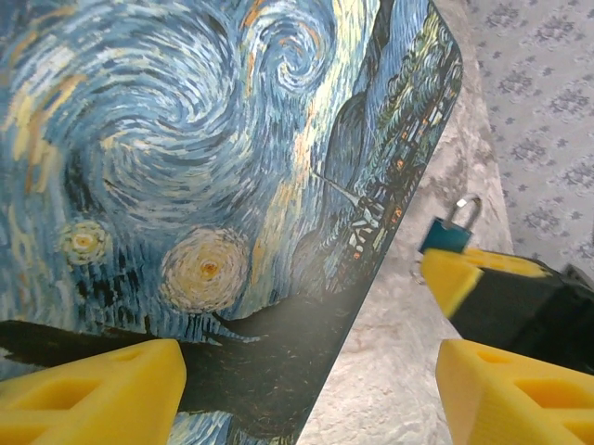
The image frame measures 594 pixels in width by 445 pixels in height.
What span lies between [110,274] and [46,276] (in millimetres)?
13

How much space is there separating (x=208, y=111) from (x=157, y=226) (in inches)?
1.23

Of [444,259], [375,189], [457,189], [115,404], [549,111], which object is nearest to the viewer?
[115,404]

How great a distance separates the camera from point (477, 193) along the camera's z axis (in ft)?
1.58

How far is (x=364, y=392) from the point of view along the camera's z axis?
10.72 inches

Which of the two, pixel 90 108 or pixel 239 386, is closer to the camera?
pixel 90 108

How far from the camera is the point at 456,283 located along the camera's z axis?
7.49 inches

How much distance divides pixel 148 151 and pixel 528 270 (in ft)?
0.62

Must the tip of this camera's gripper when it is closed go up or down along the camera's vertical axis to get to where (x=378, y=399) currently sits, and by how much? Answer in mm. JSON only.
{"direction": "down", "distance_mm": 103}

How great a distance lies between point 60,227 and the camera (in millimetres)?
77

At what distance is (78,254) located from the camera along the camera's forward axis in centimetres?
8.1

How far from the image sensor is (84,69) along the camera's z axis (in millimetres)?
74

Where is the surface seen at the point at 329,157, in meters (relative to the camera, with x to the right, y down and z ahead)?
(0.011, -0.021, 0.116)

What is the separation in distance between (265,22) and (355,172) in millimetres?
53

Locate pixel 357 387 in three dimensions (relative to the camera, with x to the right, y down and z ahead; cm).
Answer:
(4.6, 12.2, 26.8)

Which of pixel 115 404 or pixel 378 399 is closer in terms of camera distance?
pixel 115 404

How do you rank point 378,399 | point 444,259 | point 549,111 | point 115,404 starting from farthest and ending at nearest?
point 549,111 > point 378,399 > point 444,259 > point 115,404

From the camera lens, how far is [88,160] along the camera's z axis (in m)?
0.08

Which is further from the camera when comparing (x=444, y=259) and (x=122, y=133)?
(x=444, y=259)

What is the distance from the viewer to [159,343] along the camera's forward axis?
86 mm

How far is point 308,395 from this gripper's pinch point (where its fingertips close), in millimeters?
45

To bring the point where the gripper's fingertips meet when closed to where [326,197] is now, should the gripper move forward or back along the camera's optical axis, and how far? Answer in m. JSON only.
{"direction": "forward", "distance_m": 0.025}

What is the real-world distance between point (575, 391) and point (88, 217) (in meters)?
0.10

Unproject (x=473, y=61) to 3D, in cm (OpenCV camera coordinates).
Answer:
(27.0, -24.3, 54.4)

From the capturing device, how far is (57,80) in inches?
2.81

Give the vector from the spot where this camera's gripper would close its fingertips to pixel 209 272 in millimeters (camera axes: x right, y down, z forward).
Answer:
(-26, -21, 8)

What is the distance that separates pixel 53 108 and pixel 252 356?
8.4 centimetres
